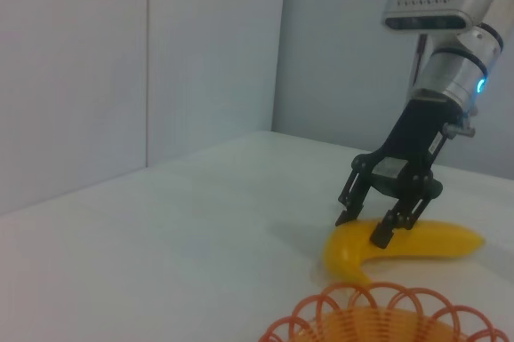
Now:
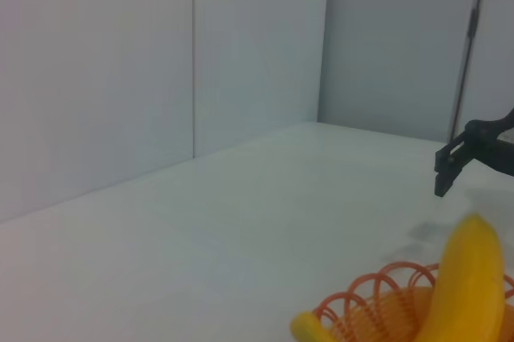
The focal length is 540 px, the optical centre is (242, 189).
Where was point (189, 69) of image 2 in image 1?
[141, 79]
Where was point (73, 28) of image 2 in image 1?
[18, 38]
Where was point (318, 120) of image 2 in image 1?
[272, 127]
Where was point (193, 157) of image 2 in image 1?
[144, 167]
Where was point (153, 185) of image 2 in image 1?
[102, 196]
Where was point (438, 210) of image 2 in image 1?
hidden
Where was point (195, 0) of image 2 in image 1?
[147, 10]
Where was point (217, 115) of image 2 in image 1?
[169, 124]
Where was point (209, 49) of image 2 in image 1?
[161, 58]
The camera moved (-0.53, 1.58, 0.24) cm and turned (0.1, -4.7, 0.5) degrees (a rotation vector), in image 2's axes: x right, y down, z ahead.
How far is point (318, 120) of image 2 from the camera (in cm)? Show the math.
In image 1: (272, 127)
Lens distortion: small
With the camera's turn undone = (272, 127) rotated by (-0.1, 4.7, -0.5) degrees = (316, 127)
Disparity in y = 127 - 120 = 7 px, too small to triangulate
Estimated depth ~ 105.0 cm
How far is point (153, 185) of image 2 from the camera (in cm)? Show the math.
In image 1: (102, 196)
Lens distortion: small
With the camera's turn undone = (102, 196) rotated by (-0.1, 4.7, -0.5) degrees = (148, 198)
Disparity in y = 198 - 185 = 13 px
Pixels from centre = 198 - 189 = 9 px
Depth = (focal length * move down - pixels from centre * move ahead) / disparity = (540 * 1.58 - 9 * 0.24) / 13 = (853.2 - 2.16) / 13 = 851.04 / 13 = 65.5 cm
